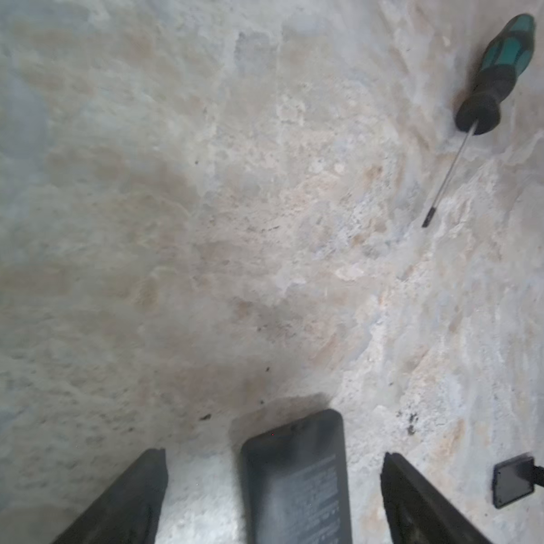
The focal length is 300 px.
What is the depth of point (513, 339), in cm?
22.1
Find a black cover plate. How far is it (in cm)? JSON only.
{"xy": [294, 465], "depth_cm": 11.2}
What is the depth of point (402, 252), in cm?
16.1
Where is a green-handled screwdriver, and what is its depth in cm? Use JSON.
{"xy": [509, 51], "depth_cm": 18.0}
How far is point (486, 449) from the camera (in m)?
0.200
